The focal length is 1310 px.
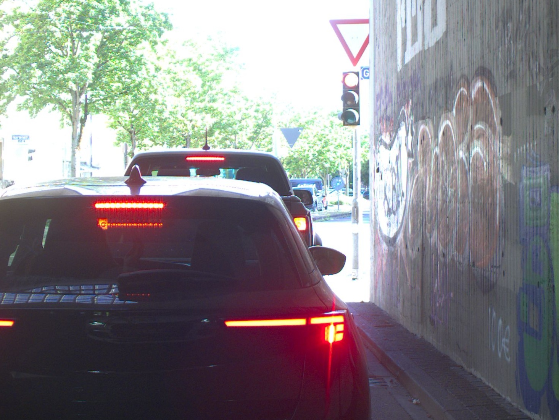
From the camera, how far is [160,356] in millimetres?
4279

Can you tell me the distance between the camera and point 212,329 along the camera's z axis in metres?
4.26

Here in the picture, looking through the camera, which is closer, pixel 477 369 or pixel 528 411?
pixel 528 411

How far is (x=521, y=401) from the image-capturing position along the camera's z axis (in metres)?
8.36

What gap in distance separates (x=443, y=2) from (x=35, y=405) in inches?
310

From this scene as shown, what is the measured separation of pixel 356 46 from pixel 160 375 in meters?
15.8

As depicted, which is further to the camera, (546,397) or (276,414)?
(546,397)

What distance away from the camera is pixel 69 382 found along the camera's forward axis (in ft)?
14.2

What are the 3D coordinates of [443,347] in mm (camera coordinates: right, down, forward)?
(1426, 1187, 11408)

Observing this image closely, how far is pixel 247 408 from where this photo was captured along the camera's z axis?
4.24m

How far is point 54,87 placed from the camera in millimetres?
54005

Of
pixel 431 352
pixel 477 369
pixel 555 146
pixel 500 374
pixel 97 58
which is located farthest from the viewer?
pixel 97 58

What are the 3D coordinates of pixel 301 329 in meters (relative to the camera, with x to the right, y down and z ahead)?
(0.07, 0.39, 4.36)

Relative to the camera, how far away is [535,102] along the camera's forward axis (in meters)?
7.99

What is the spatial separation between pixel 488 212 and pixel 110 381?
5609 mm

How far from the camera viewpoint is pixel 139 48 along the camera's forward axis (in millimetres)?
56017

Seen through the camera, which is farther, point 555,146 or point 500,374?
point 500,374

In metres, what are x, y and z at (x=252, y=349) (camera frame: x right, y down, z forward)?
(-0.09, 0.45, 4.28)

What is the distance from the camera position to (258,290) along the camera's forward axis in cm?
454

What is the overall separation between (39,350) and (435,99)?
792 cm

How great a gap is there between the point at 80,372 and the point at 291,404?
27.7 inches

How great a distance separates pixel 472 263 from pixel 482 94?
4.38ft

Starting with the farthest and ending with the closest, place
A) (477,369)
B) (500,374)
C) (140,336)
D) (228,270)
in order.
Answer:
(477,369)
(500,374)
(228,270)
(140,336)
